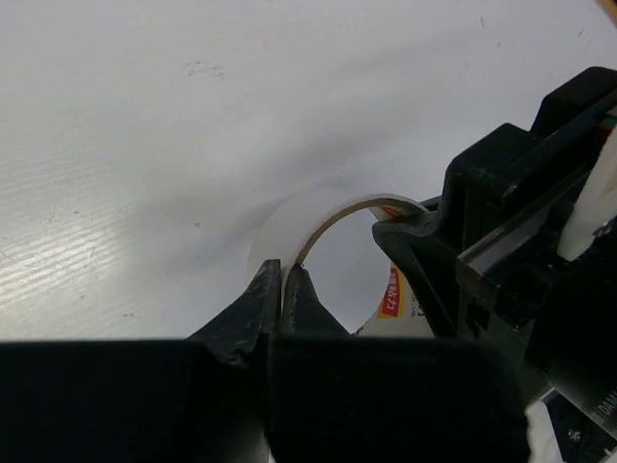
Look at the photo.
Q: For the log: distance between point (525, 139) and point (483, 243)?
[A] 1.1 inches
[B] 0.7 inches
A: [A]
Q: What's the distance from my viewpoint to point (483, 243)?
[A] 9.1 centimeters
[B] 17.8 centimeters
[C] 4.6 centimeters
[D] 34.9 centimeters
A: [A]
